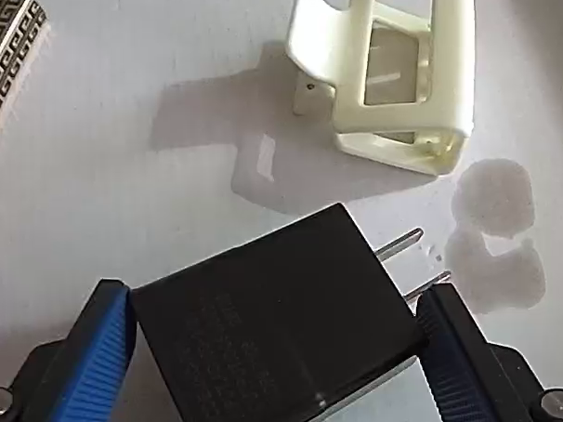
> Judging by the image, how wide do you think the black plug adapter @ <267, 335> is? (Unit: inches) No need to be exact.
2
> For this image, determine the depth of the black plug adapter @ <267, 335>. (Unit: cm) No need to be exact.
10
